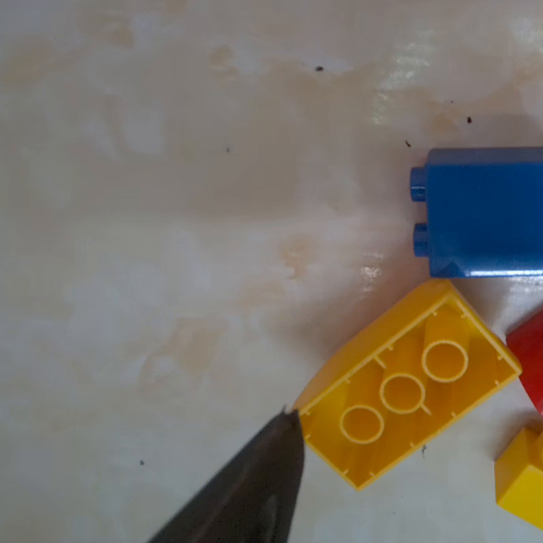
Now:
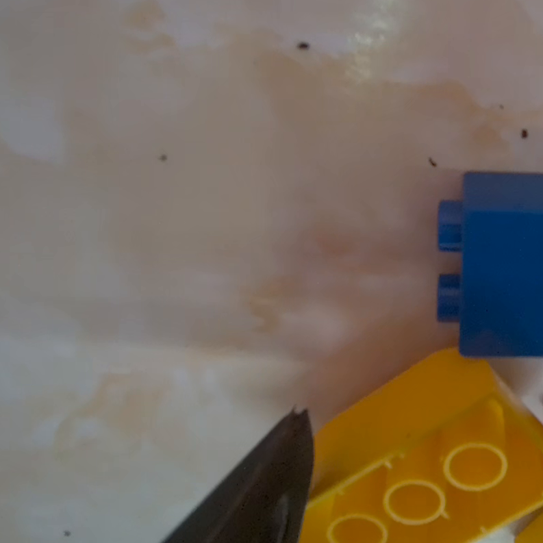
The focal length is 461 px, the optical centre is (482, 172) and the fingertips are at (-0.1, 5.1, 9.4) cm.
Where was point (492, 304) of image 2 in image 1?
[451, 238]
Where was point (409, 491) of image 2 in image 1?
[397, 384]
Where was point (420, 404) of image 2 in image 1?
[404, 316]
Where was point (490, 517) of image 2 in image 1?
[459, 405]
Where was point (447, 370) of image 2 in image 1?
[423, 291]
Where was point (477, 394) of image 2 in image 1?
[442, 298]
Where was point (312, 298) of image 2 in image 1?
[328, 251]
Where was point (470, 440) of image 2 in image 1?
[439, 337]
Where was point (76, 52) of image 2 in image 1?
[177, 81]
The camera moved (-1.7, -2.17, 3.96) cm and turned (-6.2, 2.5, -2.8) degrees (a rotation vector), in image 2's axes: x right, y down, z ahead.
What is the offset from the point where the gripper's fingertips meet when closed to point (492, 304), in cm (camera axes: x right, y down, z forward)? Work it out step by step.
In image 1: (451, 238)
Lens distortion: small
Without the rotation = (451, 238) rotated by (6.2, -2.5, 2.8) degrees = (429, 186)
Disparity in y = 186 - 304 = -118 px
Pixels from centre = 186 - 172 = 14 px
Depth = (focal length * move down - pixels from centre * move ahead) / disparity = (461 * (-2.17) - 14 * 3.96) / (-118) = (-1000.37 - 55.44) / (-118) = -1055.81 / (-118) = 8.9 cm
Right of the camera ~ 0.2 cm
Down from the camera ~ 2.4 cm
Offset = (right, down, depth) - fingertips = (0.2, 2.4, 8.9) - (-0.1, 5.1, 9.4) = (0.3, -2.7, -0.5) cm
If I closed now, would that point be between the fingertips? no
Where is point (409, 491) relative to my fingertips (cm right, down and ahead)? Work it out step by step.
In image 1: (397, 384)
Lens distortion: small
Without the rotation = (397, 384) rotated by (6.2, -2.5, 2.8) degrees = (371, 323)
Disparity in y = 323 - 491 = -168 px
Pixels from centre = 323 - 172 = 151 px
Depth = (focal length * move down - pixels from centre * move ahead) / disparity = (461 * (-2.17) - 151 * 3.96) / (-168) = (-1000.37 - 597.96) / (-168) = -1598.33 / (-168) = 9.5 cm
Right of the camera ~ -1.5 cm
Down from the camera ~ 6.2 cm
Offset = (right, down, depth) - fingertips = (-1.5, 6.2, 9.5) - (-0.1, 5.1, 9.4) = (-1.4, 1.1, 0.1) cm
If I closed now, would that point be between the fingertips? maybe
